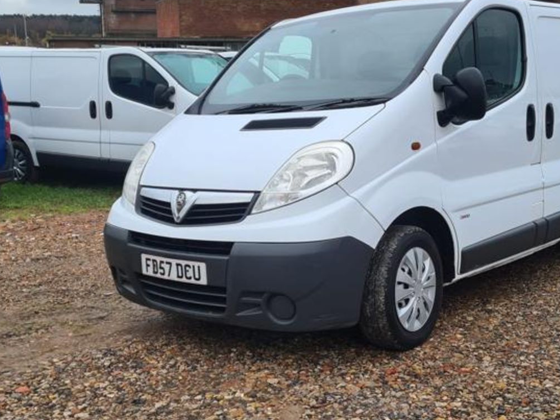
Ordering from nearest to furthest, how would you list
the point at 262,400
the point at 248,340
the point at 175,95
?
1. the point at 262,400
2. the point at 248,340
3. the point at 175,95

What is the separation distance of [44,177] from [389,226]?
8.68 metres

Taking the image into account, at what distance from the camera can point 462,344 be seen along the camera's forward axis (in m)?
4.51

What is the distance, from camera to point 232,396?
3.91 m

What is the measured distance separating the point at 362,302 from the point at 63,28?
47495 millimetres

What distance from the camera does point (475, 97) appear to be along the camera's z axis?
4.32 m

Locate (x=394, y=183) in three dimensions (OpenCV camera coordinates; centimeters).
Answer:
(61, -14, 419)

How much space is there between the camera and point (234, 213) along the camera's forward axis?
13.5ft

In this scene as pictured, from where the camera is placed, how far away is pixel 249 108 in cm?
480

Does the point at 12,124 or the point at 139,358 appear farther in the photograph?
the point at 12,124

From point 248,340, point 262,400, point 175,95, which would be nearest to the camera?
point 262,400

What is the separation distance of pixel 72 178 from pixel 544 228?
8.07 meters

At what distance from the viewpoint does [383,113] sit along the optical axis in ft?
13.8

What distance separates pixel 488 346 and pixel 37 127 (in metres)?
8.11

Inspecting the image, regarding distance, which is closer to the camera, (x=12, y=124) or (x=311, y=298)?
(x=311, y=298)

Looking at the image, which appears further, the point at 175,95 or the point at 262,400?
the point at 175,95

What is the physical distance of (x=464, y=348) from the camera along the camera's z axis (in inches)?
175

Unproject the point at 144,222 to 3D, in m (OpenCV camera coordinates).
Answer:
(-0.75, 0.07, 4.49)

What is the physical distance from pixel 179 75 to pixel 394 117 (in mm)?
6153

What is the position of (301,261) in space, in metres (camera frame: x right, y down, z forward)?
(0.11, 0.25, 3.93)

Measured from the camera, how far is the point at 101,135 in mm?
10222

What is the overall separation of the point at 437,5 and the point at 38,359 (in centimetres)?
317

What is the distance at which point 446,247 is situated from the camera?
4.66m
